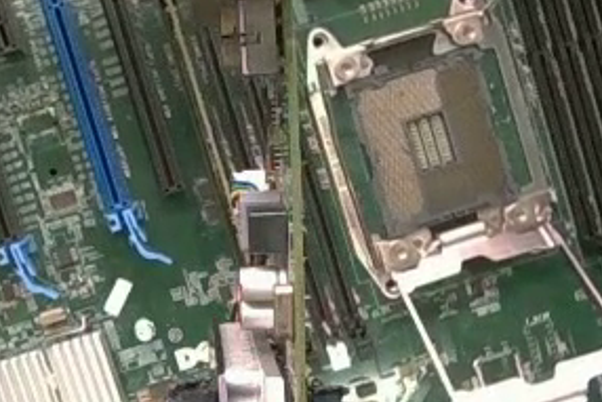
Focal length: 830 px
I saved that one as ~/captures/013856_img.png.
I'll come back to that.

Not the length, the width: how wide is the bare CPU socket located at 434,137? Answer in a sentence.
The bare CPU socket located at 434,137 is roughly 7.6 centimetres across.
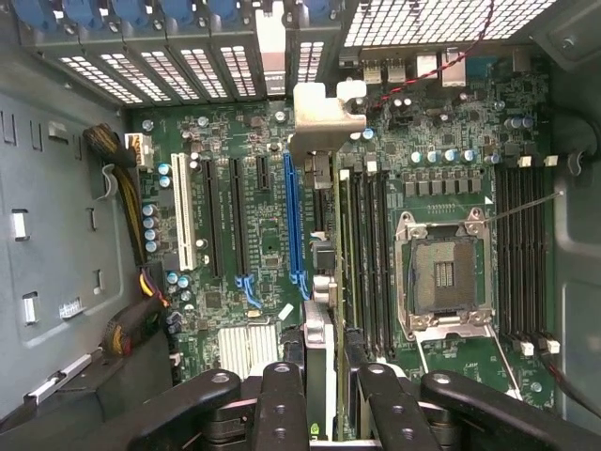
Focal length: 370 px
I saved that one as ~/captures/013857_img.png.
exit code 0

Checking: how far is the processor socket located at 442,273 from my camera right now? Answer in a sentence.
From where the picture was taken, the processor socket located at 442,273 is about 28.9 centimetres away.
